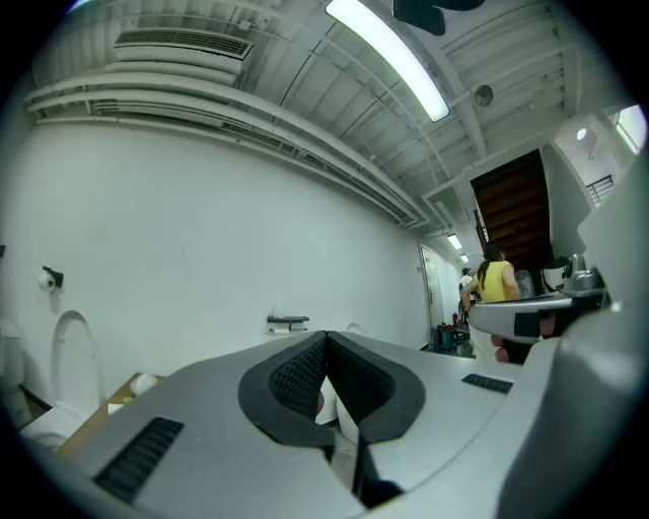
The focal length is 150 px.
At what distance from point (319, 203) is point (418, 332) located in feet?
8.790

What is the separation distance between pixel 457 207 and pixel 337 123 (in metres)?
2.962

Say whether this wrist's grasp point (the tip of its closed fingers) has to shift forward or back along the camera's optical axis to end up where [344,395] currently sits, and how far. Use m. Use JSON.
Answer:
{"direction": "back", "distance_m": 0.034}

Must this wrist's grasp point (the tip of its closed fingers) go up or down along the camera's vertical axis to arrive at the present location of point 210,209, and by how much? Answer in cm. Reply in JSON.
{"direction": "up", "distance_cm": 43.6}

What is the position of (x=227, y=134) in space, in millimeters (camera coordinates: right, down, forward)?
(-953, -1225, 1117)

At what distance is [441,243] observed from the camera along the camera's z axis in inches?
155.90

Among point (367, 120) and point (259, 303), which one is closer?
point (259, 303)

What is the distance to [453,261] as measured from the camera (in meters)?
4.748

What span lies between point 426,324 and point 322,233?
2.761 metres

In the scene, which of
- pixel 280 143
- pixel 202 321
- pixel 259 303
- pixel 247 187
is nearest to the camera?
pixel 202 321

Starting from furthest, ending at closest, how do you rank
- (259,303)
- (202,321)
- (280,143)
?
(280,143), (259,303), (202,321)

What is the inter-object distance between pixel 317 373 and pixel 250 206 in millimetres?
1400

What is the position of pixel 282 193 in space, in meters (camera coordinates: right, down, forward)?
(-0.419, -0.653, 1.443)

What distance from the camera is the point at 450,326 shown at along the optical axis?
232.0cm

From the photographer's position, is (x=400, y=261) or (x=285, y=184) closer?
(x=285, y=184)

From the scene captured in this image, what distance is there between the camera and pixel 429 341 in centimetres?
254.1

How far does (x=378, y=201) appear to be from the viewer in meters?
2.205

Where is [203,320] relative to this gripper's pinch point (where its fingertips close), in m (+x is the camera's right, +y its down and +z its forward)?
(-0.809, 0.365, 0.709)

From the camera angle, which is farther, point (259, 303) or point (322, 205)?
point (322, 205)

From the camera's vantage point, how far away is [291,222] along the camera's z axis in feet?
4.644

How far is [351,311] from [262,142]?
202.5 centimetres

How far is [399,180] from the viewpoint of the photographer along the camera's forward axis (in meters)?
2.214

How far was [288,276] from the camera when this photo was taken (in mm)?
1263

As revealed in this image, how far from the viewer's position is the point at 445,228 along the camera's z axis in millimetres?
3042

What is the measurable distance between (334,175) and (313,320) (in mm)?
1638

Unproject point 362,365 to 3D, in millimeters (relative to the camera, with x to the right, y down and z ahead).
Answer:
(20, 56, 68)

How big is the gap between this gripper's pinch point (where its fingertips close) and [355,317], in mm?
1603
